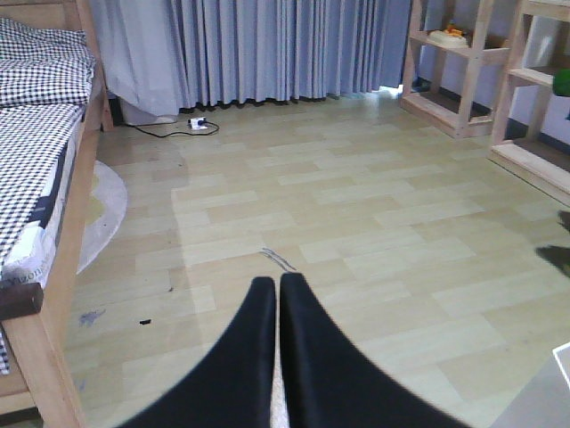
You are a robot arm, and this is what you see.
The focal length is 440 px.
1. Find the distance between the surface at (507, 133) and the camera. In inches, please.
103.4
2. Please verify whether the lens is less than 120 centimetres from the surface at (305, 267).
No.
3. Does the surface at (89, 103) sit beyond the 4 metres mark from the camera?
No.
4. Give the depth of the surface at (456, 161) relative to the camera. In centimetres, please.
219.2
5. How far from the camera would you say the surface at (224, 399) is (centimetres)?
6.5
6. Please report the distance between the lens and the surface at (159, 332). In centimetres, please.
134.2
